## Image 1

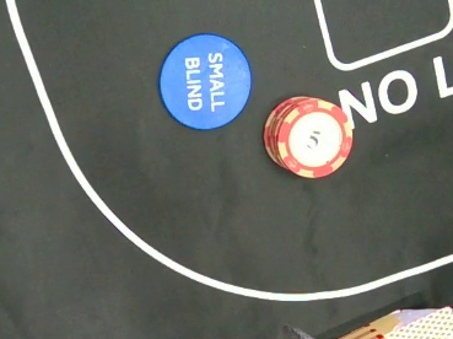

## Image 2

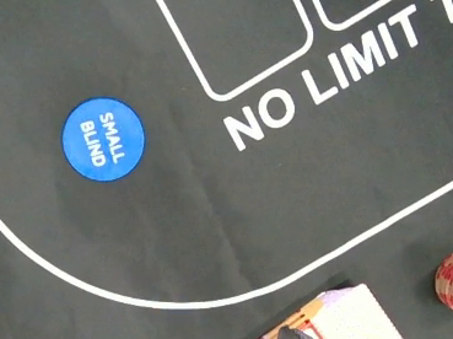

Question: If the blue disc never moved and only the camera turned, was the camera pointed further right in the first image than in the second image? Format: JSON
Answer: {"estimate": "no"}

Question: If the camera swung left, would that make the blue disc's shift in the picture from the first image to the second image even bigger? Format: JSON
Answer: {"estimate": "no"}

